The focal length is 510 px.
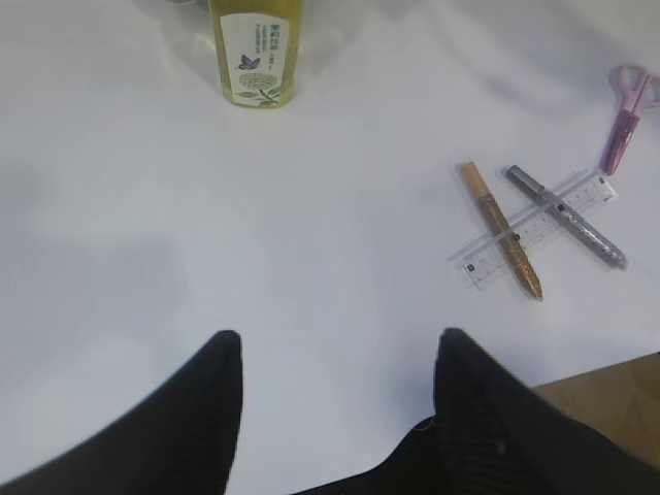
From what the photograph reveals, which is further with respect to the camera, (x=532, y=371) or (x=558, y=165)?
(x=558, y=165)

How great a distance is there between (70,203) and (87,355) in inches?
4.56

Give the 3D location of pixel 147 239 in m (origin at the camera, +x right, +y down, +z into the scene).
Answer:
(-0.141, 0.007, 0.395)

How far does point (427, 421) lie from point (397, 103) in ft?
0.88

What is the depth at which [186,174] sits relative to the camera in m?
0.41

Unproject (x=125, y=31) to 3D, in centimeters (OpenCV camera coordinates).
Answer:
(-17.4, -16.9, 43.4)

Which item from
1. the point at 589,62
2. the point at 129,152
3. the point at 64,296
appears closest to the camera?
the point at 64,296

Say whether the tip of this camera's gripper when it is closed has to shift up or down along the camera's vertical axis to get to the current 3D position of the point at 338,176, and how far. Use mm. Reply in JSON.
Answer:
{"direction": "up", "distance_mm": 77}

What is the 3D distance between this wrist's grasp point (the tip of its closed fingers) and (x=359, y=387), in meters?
0.28

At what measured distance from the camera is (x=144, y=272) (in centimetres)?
38.8

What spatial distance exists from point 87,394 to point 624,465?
0.37m

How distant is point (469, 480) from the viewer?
97mm

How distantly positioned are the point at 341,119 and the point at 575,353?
276mm

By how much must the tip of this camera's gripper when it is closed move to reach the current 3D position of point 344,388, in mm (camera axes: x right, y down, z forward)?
(9, 89, 268)

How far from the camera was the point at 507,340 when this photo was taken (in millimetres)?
415

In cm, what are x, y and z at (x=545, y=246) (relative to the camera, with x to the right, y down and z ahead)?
(18.5, 1.4, 44.0)

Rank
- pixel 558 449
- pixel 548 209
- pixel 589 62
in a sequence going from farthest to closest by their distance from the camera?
pixel 589 62, pixel 548 209, pixel 558 449

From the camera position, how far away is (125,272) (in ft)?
1.27

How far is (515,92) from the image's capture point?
1.551 feet

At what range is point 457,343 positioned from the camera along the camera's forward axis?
11.0 centimetres

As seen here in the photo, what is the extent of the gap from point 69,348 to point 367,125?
0.960 feet

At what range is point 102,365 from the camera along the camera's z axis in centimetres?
36.9

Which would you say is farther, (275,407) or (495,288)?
(495,288)

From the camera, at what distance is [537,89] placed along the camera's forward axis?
47.6cm

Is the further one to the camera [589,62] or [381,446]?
[589,62]

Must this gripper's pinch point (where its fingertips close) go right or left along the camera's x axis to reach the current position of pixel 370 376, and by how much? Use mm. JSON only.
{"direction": "right", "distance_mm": 29}

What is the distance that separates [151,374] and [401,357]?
18.9 centimetres
